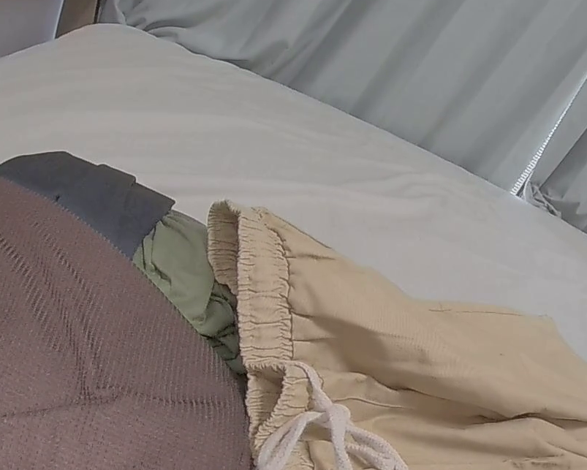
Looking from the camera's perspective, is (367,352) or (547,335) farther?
(547,335)

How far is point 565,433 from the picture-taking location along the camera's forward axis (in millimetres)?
232

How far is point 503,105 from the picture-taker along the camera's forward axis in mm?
1113

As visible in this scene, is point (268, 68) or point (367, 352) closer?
point (367, 352)

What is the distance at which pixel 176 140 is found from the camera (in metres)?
0.519

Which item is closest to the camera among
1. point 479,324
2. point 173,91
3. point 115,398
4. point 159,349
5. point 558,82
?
point 115,398

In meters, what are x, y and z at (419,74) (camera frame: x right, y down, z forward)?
(0.343, -0.498, 1.094)

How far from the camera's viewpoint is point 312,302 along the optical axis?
0.216 metres

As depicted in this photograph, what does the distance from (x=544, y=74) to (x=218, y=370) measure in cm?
130.9

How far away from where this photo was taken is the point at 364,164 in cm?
74.7

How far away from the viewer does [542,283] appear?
57.9 cm

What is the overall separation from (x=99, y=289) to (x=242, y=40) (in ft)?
3.325

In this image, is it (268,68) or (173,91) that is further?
(268,68)

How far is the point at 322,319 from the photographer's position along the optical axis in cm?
21.4

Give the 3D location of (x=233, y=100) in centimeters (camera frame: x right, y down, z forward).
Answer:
(-12.5, -26.1, 77.9)

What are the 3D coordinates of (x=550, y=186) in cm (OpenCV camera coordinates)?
(95.0, -23.3, 124.0)

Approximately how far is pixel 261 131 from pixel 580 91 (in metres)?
1.097

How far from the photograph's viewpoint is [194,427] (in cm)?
16.8

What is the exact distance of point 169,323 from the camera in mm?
223

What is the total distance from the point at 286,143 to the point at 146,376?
0.538m

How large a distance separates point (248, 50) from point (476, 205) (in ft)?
2.433

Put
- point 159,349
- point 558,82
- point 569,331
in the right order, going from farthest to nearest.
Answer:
point 558,82
point 569,331
point 159,349

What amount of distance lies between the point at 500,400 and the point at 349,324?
0.391 feet
